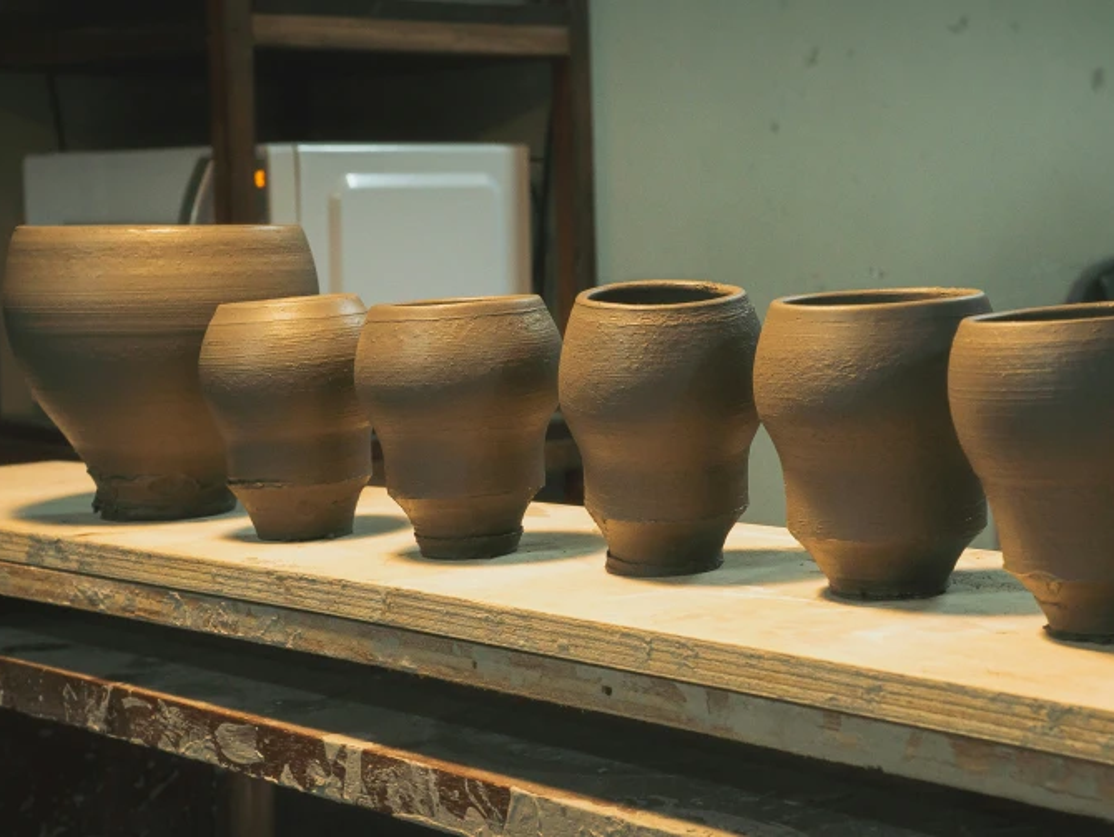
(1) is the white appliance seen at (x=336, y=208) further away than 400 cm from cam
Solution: Nope.
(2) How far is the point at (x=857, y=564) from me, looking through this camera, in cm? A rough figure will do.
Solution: 144 cm.
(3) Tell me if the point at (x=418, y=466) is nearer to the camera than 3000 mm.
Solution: Yep.
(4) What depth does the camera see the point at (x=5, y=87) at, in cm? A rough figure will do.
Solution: 252 cm.
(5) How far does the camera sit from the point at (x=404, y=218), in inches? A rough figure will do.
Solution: 89 in.
